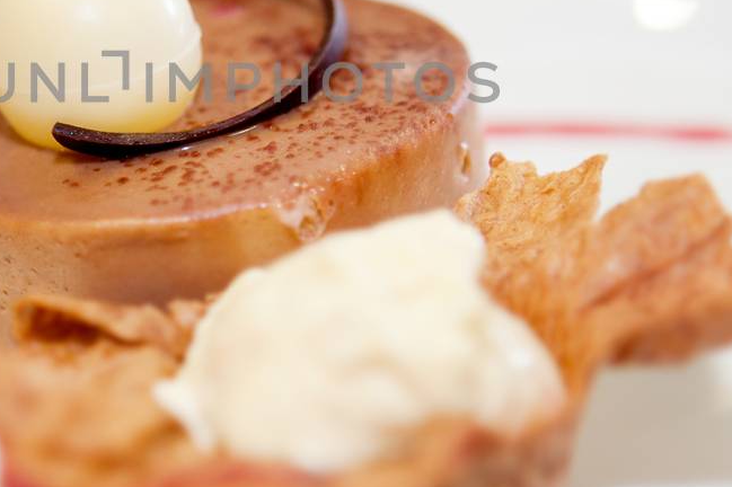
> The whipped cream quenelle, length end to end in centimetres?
4.1
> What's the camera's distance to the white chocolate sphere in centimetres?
36.7
